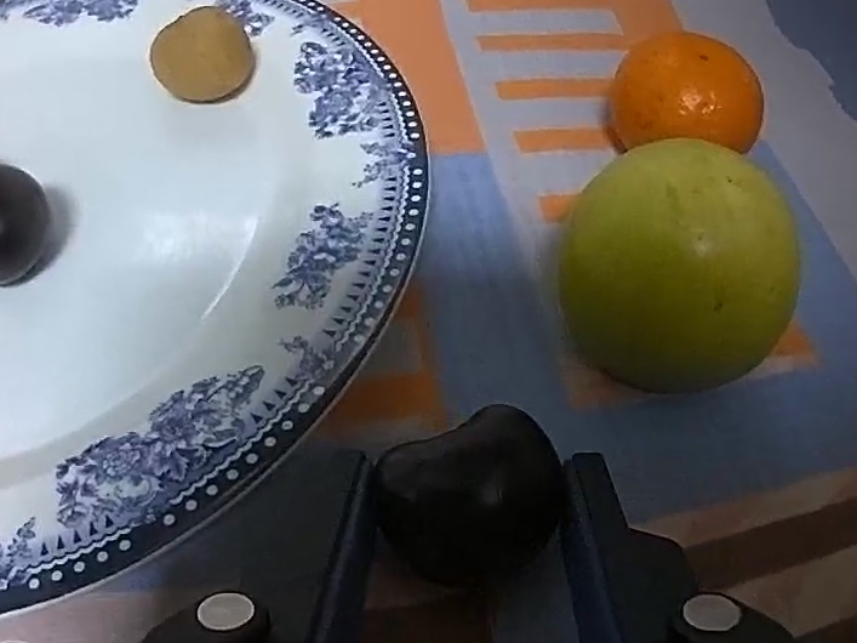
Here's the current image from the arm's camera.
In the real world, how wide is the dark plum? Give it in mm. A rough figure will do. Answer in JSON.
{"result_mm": 28}
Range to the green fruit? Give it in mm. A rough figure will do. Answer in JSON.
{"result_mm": 124}
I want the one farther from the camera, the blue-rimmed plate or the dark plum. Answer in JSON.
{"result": "blue-rimmed plate"}
